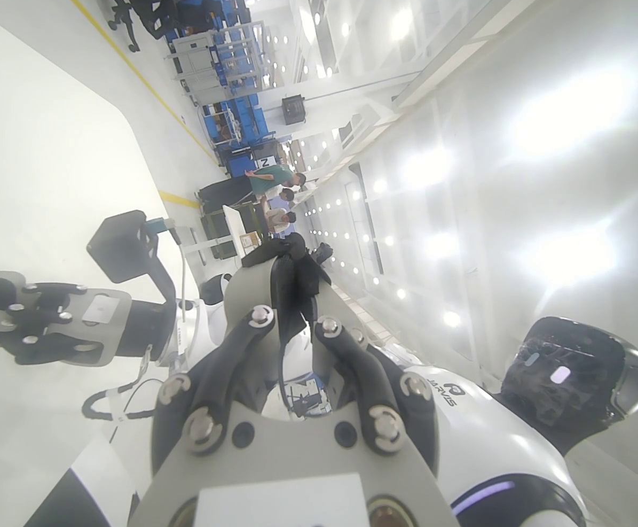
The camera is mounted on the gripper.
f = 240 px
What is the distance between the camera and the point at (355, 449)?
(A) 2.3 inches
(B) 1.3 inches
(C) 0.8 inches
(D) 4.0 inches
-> (A) 2.3 inches
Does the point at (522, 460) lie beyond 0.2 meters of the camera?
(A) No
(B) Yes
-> (B) Yes
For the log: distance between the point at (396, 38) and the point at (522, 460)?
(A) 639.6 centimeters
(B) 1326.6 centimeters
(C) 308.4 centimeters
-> (A) 639.6 centimeters
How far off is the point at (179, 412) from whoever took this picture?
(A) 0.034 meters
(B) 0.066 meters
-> (B) 0.066 meters
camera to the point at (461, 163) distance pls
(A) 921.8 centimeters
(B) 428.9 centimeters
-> (B) 428.9 centimeters
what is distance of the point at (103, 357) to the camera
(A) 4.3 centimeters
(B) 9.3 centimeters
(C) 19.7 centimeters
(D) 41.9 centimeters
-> (C) 19.7 centimeters
